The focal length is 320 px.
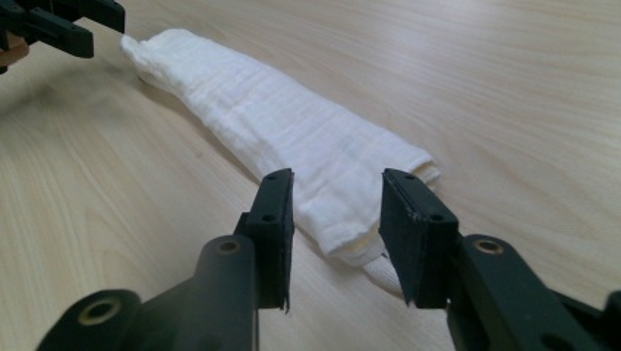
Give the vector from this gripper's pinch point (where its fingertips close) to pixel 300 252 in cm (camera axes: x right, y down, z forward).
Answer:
(-1.3, 3.3, 5.0)

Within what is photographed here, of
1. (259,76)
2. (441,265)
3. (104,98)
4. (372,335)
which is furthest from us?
(104,98)

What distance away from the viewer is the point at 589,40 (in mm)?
210

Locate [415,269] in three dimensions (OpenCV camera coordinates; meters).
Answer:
(0.025, 0.023, 0.076)

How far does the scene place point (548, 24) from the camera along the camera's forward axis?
0.229 m

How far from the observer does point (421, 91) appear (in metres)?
0.216

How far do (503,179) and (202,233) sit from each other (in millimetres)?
166

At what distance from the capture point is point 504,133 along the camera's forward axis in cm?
18.2

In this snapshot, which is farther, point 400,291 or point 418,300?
point 400,291

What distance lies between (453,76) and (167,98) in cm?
23.1

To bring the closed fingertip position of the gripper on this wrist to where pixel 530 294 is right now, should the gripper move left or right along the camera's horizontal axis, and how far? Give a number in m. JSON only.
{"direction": "right", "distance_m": 0.029}

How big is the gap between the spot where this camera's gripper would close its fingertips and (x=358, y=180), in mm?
46

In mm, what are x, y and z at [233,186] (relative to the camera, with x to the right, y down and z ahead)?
(-48, 7, 199)

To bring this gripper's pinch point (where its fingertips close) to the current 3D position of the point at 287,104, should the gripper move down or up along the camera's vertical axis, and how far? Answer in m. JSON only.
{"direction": "up", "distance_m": 0.052}

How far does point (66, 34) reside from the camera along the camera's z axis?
233mm

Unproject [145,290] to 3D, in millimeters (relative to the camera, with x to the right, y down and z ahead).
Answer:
(-87, 61, 168)

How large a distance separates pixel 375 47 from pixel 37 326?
285 millimetres

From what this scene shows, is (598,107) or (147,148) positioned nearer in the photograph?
(598,107)

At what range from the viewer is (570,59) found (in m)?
0.204

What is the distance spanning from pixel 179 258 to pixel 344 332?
99 mm

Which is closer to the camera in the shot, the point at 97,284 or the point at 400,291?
the point at 400,291

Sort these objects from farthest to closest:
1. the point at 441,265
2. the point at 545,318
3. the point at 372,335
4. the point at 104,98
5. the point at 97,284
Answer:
the point at 104,98, the point at 97,284, the point at 372,335, the point at 441,265, the point at 545,318

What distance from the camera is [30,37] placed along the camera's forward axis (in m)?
0.246

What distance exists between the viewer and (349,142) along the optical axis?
0.573ft

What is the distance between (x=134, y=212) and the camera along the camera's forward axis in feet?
0.669

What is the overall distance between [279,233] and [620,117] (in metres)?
0.205

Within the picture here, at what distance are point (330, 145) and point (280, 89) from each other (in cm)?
6.3
